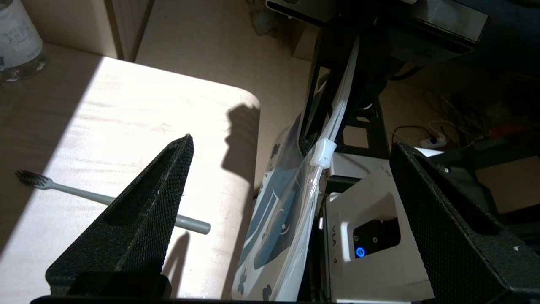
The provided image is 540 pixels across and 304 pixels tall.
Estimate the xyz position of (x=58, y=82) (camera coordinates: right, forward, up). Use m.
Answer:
(-0.242, 0.304, 0.082)

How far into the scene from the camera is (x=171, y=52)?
3.861 ft

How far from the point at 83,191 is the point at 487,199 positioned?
38.5 centimetres

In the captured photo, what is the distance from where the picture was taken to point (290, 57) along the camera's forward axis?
1.416 metres

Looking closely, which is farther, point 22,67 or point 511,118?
point 511,118

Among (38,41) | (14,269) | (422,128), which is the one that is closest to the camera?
(14,269)

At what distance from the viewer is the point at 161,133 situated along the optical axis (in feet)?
1.064

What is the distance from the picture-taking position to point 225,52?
128.0 cm

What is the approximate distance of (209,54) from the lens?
1.243 m

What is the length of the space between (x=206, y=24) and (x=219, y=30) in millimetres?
66

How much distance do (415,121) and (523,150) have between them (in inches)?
58.30

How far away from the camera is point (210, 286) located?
0.864 feet

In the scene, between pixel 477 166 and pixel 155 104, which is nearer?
pixel 477 166

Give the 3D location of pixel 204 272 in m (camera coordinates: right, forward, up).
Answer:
(-0.067, 0.266, -0.114)

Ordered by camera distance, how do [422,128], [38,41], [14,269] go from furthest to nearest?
[422,128]
[38,41]
[14,269]

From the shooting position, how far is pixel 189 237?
0.277 m

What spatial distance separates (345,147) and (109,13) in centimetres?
42.0

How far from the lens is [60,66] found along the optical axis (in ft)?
1.008

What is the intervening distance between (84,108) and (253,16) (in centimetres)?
128.3

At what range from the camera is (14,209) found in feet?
0.802

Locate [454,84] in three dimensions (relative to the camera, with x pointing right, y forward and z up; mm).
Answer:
(1119, 1685, 443)

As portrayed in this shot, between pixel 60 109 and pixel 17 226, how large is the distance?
12.9 cm

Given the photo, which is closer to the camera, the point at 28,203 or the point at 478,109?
the point at 28,203
